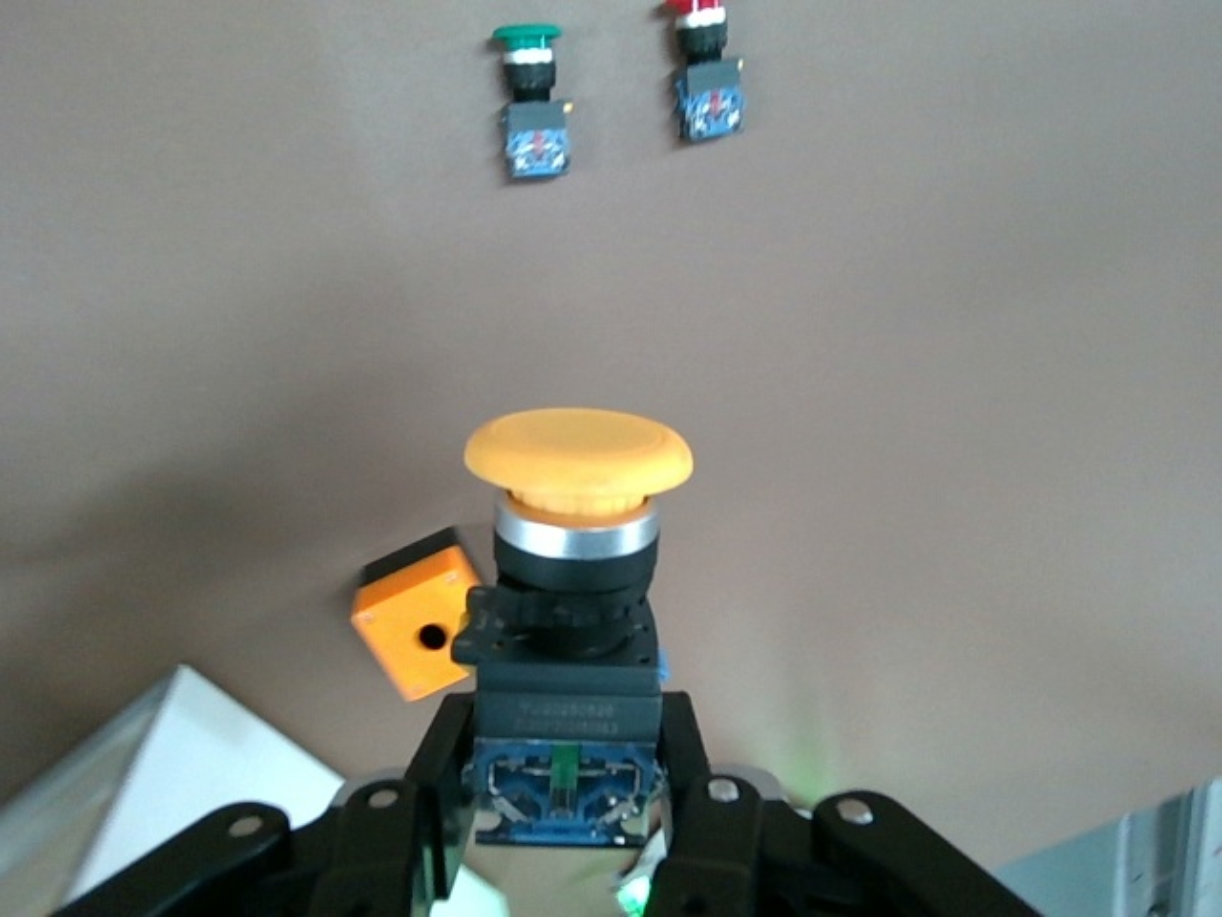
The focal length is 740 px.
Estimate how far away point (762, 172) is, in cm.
47.7
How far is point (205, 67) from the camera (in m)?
0.393
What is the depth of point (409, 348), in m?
0.471
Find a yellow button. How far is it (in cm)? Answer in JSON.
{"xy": [592, 463], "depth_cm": 13.2}
